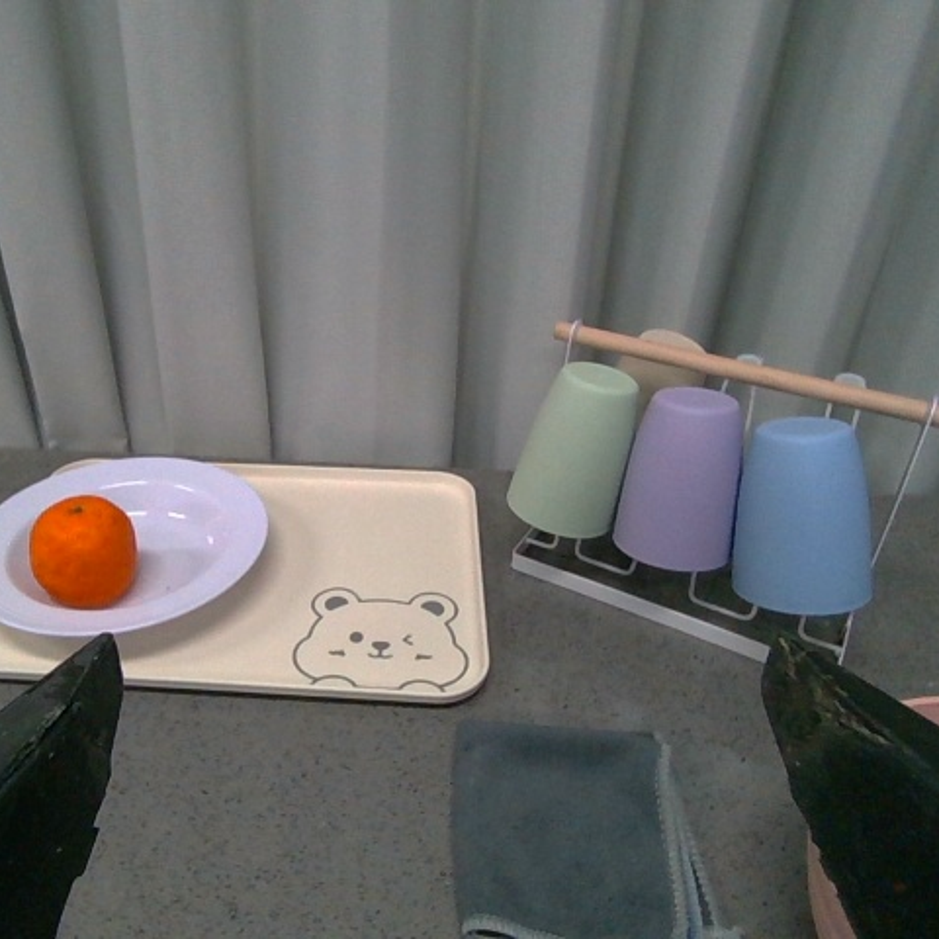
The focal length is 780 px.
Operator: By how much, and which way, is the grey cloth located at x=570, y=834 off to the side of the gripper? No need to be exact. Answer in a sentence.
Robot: Taken left-right from the claw, the grey cloth located at x=570, y=834 is located 10 cm to the right.
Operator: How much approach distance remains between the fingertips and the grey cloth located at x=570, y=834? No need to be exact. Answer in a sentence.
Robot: The fingertips would come level with the grey cloth located at x=570, y=834 after a forward move of 18 cm.
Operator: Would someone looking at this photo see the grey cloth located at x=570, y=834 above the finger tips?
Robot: No.
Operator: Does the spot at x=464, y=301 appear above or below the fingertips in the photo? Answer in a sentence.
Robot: In the photo, the spot at x=464, y=301 is above the fingertips.
